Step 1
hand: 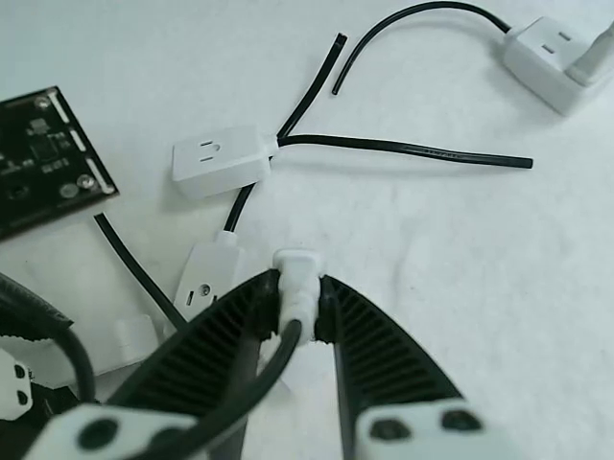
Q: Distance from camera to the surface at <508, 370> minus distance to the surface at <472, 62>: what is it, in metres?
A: -0.056 m.
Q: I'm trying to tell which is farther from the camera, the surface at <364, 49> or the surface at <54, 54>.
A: The surface at <54, 54>.
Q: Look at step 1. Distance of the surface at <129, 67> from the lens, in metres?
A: 0.287 m.
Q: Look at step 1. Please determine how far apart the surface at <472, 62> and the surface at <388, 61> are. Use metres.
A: 0.047 m.
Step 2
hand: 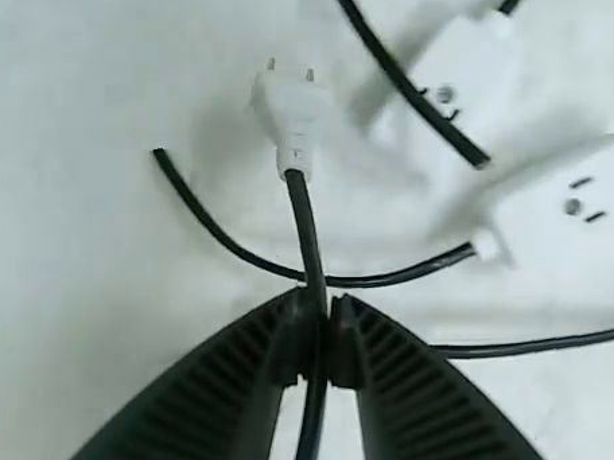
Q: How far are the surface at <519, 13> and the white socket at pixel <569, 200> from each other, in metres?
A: 0.067 m.
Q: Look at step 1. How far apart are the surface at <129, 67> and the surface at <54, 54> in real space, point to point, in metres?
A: 0.063 m.
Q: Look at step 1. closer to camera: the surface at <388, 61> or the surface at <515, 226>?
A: The surface at <515, 226>.
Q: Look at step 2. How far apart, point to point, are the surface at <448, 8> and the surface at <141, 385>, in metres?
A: 0.173 m.
